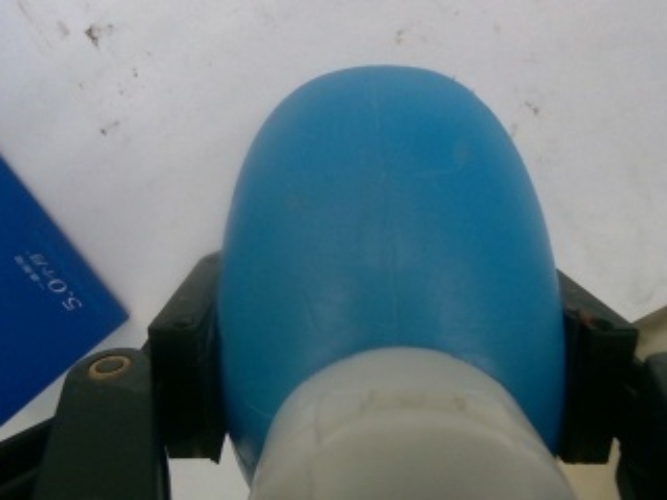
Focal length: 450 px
Estimate depth: the point at x=593, y=386.

approx. 7.9cm

closest to cam between the point at x=121, y=153 and the point at x=380, y=151?

the point at x=380, y=151

Find the distance between the point at x=232, y=317 and the camera.

approx. 7.8cm

what depth is the point at x=363, y=46 at

approx. 20.9cm

Determine whether the point at x=465, y=273 or the point at x=28, y=190 is closer to the camera.

the point at x=465, y=273

What is the true 3D distance from the point at x=232, y=317 to the point at x=363, y=46?

approx. 17.2cm

Estimate how far the point at x=593, y=386 lies from the point at x=465, y=273 in the physical scene.

approx. 3.1cm

